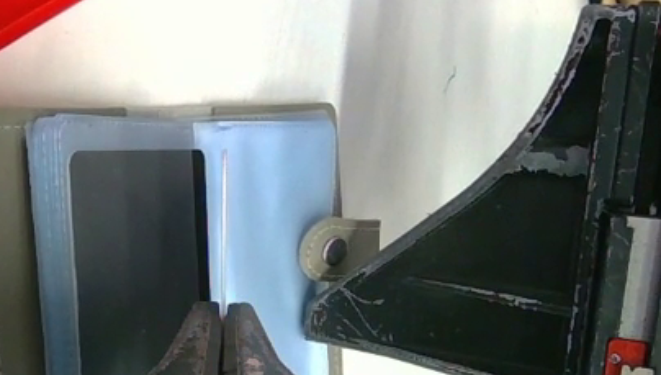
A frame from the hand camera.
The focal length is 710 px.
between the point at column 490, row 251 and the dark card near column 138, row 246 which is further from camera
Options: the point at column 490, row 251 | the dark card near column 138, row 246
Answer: the point at column 490, row 251
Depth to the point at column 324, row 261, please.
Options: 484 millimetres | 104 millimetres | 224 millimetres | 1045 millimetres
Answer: 224 millimetres
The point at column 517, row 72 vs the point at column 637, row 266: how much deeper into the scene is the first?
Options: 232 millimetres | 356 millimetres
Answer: 232 millimetres
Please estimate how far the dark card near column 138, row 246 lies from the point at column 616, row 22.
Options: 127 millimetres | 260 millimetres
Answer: 127 millimetres
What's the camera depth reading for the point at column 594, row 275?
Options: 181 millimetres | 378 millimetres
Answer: 181 millimetres
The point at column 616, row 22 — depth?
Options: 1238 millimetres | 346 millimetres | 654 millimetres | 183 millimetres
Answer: 183 millimetres
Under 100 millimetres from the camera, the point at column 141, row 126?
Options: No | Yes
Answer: No
